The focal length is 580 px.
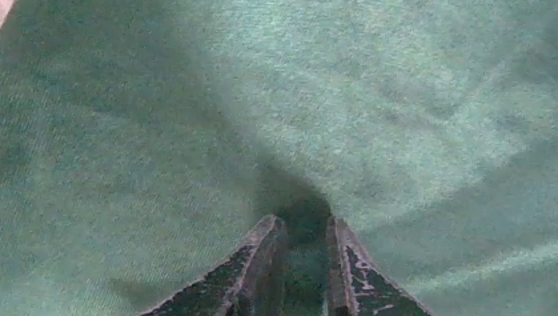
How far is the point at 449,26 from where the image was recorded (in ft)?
0.466

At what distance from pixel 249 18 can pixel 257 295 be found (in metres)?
0.069

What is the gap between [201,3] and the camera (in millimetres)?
138

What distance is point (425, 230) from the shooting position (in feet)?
0.517

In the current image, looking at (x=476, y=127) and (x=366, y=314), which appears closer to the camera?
(x=366, y=314)

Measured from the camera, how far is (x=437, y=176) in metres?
0.154

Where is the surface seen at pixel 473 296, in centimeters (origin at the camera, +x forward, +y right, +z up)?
(16.3, 5.7, -4.0)

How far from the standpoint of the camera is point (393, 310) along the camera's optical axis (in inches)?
3.34

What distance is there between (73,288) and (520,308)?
0.416 feet

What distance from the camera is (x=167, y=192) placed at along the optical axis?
0.495 ft

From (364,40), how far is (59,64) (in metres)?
0.073

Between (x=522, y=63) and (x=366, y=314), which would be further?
(x=522, y=63)

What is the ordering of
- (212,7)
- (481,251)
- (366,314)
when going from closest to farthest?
(366,314) < (212,7) < (481,251)

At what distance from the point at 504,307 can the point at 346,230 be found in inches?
2.67

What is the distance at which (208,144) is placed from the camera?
14.8 cm

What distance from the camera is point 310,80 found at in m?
0.145

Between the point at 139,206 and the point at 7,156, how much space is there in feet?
0.109

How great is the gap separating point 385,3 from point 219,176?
0.061 metres

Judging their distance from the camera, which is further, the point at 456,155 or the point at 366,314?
the point at 456,155

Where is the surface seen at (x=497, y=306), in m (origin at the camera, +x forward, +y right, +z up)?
(0.164, 0.064, -0.044)

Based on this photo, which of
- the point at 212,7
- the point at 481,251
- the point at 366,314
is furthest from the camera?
the point at 481,251

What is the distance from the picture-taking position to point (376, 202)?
0.155m

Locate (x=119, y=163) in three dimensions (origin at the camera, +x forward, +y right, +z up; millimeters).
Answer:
(148, -40, -1)
